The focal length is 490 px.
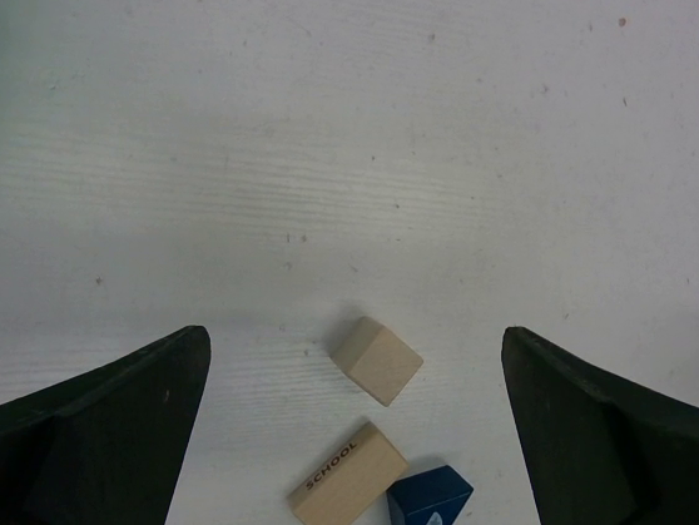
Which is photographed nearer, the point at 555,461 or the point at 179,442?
the point at 555,461

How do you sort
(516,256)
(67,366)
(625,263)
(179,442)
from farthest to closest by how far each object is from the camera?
(625,263) > (516,256) > (67,366) > (179,442)

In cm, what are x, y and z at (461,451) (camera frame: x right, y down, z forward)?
(6.6, 11.2, 28.0)

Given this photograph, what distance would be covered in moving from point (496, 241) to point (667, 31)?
0.179 metres

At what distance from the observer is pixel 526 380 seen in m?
0.125

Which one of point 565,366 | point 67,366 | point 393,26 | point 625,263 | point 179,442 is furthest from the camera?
point 625,263

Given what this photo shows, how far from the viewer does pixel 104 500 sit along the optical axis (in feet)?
0.310

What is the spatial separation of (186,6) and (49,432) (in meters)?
0.208

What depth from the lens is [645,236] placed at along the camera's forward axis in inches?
12.08

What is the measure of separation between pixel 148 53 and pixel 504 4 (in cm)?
18.8

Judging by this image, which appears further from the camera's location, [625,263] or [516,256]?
[625,263]

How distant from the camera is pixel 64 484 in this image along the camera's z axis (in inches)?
3.26

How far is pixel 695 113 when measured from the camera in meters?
0.312

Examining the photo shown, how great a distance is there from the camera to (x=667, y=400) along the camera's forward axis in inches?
3.33

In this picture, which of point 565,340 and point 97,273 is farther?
point 565,340

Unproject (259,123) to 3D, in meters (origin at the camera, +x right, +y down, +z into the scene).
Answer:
(-0.043, -0.067, 0.240)

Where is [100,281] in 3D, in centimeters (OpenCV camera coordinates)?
(-11.2, 0.9, 22.6)

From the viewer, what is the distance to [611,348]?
305 millimetres

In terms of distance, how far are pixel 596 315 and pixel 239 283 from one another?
0.721 feet

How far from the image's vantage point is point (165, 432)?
4.74 inches

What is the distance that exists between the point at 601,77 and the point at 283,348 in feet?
0.810

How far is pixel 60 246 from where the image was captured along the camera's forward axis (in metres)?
0.221

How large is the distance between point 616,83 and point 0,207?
0.333m
